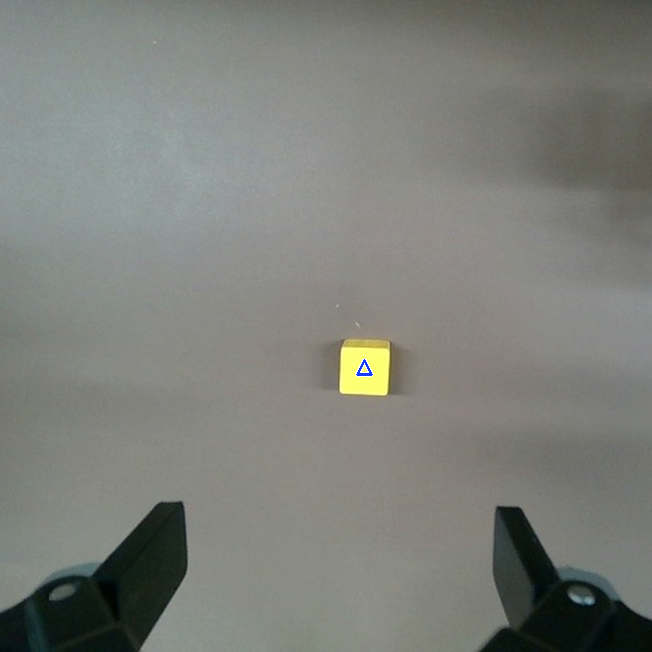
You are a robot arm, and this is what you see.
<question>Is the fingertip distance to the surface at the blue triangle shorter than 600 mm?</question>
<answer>Yep</answer>
